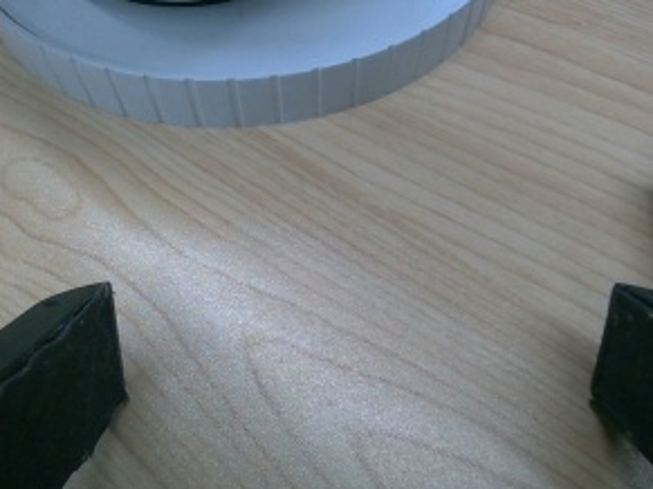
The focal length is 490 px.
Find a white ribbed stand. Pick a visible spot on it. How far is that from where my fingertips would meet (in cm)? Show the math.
Where the fingertips would meet: pixel (351, 297), depth ~ 11.2 cm
White ribbed stand: pixel (238, 61), depth ~ 11.8 cm
Forward = object depth - fingertip depth = 11.8 - 11.2 = 0.6 cm
Right of the fingertips ~ -2.7 cm
Down from the fingertips ~ -5.7 cm
Distance = sqrt(forward**2 + right**2 + down**2) = sqrt(0.6**2 + (-2.7)**2 + (-5.7)**2) = 6.3 cm
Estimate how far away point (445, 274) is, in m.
0.11
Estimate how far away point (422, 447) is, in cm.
9.0
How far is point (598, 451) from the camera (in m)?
0.09
